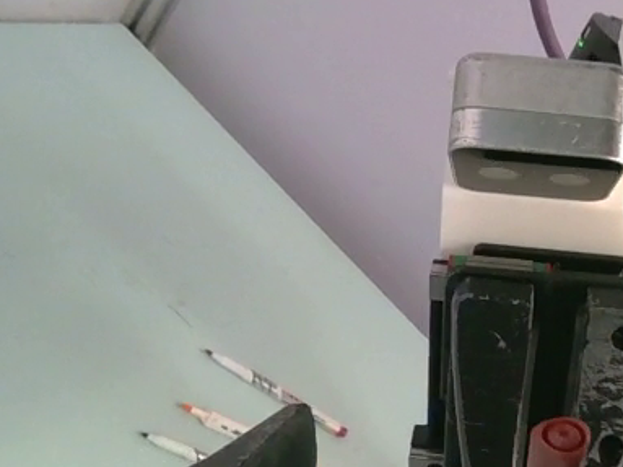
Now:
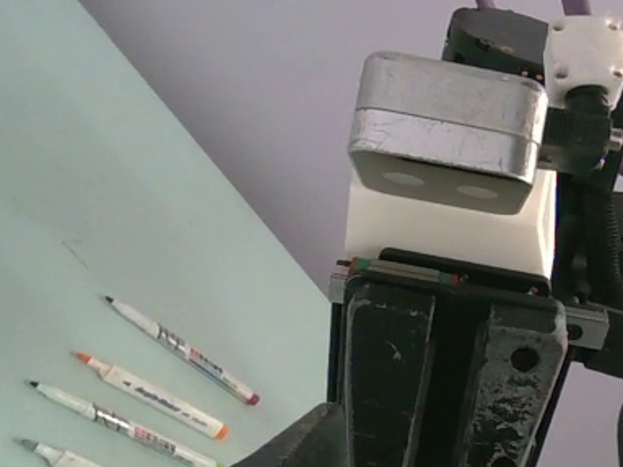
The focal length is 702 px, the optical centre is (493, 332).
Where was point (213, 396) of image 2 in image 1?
hidden
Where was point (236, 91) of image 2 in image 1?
[321, 144]
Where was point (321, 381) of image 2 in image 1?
[409, 409]
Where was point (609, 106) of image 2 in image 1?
moved
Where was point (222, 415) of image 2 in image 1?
hidden
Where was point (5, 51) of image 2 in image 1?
[119, 141]
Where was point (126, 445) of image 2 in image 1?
out of view
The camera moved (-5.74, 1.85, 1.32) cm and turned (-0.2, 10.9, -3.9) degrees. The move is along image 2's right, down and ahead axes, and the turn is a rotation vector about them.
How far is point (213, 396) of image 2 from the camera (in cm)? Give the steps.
In image 1: hidden, so can't triangulate
Depth: about 52.4 cm
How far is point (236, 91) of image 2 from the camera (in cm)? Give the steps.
In image 1: (321, 144)
Lens distortion: small
Corrected for the turn = (321, 144) rotated by (0.2, -10.9, 3.9) degrees = (185, 112)
Disparity in x = 185 - 236 = -51 px
Pixels from centre = 185 - 493 = -308 px
Depth = (focal length * move right - pixels from centre * move ahead) / disparity = (702 * (-5.74) - (-308) * 1.32) / (-51) = (-4029.48 - (-406.56)) / (-51) = -3622.92 / (-51) = 71.0 cm
